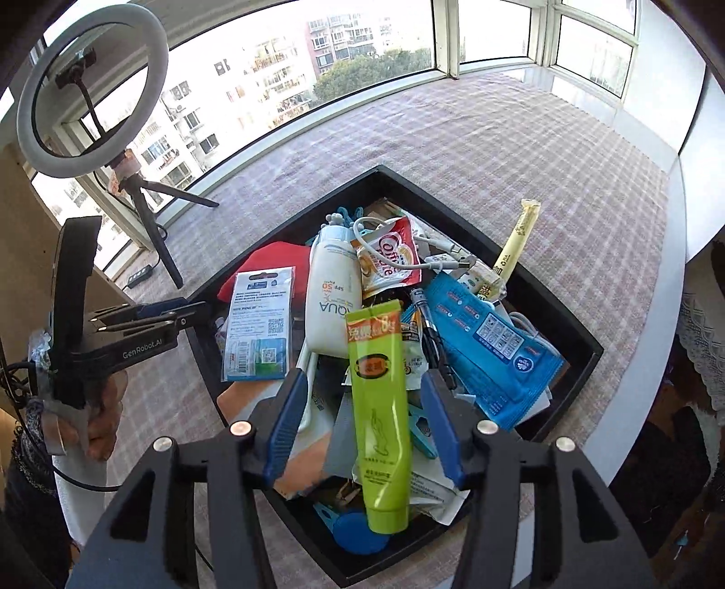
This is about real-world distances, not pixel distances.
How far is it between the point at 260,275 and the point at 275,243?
0.224ft

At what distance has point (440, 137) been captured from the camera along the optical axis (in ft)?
1.41

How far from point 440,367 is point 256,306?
15.3 cm

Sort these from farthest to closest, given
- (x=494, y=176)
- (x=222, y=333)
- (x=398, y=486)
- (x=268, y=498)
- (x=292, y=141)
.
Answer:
(x=292, y=141) → (x=494, y=176) → (x=222, y=333) → (x=268, y=498) → (x=398, y=486)

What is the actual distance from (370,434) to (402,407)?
2.6cm

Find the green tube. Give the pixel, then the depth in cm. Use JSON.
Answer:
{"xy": [381, 417], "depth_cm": 15.7}

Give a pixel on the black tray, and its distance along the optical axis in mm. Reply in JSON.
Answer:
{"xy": [560, 317], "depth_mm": 216}

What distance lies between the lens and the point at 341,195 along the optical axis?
12.97 inches

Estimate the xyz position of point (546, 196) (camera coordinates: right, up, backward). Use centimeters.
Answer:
(28.0, 16.2, -33.9)

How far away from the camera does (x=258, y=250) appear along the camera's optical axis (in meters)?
0.28

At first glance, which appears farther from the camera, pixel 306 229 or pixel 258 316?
pixel 306 229

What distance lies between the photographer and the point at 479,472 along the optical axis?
0.06 meters

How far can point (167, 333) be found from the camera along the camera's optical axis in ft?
0.51

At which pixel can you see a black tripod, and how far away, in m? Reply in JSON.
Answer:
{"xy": [150, 222], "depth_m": 0.302}

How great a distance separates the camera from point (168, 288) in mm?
366

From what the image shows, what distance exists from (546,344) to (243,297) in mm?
285

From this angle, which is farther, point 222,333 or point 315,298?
point 222,333

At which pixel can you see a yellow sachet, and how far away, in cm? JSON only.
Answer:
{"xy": [517, 245], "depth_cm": 24.0}

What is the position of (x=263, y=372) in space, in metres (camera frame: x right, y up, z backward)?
(-0.074, -0.052, -0.193)

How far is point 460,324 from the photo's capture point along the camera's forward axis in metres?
0.20

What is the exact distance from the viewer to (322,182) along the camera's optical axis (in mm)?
409
